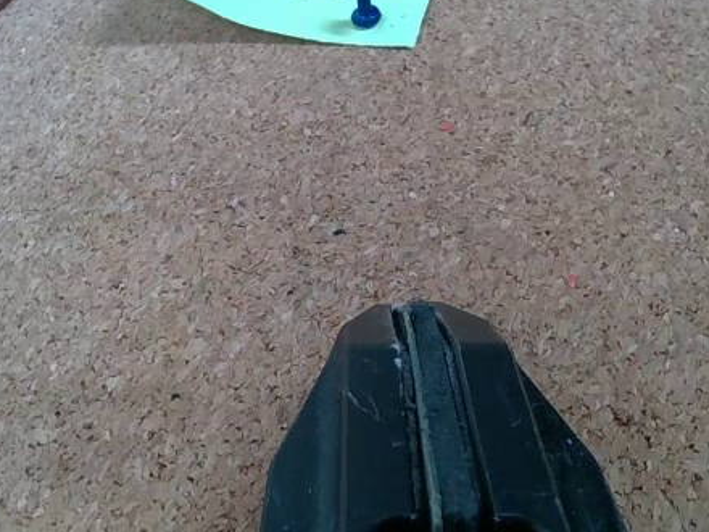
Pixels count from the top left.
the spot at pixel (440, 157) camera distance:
13 centimetres
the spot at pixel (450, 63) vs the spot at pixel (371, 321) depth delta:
5 centimetres
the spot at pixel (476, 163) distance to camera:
13 centimetres
